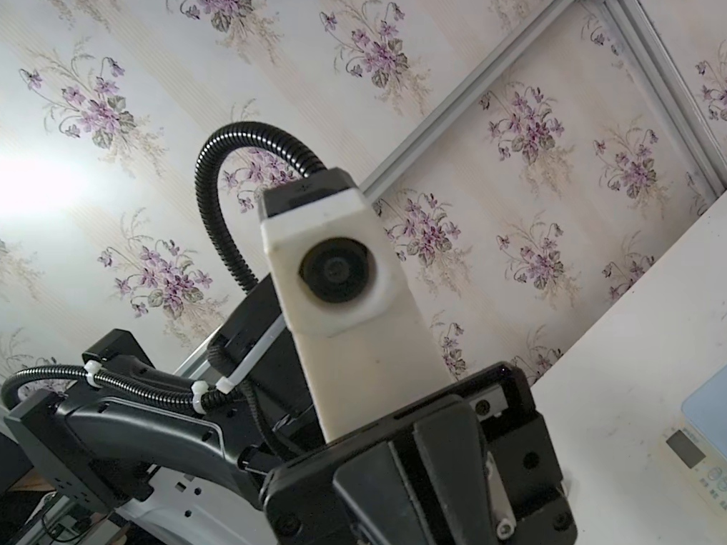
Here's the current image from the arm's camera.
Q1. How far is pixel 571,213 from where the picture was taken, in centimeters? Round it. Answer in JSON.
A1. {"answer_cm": 76}

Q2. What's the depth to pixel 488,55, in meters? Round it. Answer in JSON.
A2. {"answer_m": 0.71}

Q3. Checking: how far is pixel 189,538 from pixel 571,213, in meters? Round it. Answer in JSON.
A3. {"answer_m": 0.67}

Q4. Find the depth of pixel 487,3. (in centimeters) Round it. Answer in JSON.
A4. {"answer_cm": 72}

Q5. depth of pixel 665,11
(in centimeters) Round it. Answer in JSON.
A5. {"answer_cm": 66}

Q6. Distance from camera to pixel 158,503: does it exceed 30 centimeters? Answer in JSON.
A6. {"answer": true}

